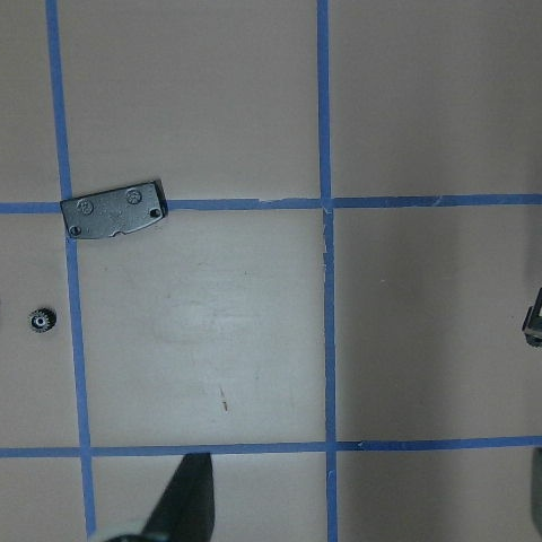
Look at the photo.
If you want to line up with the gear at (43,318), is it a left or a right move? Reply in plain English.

Compared with the jaws, the gear at (43,318) is off to the left.

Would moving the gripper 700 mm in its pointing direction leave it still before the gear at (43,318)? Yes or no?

No.

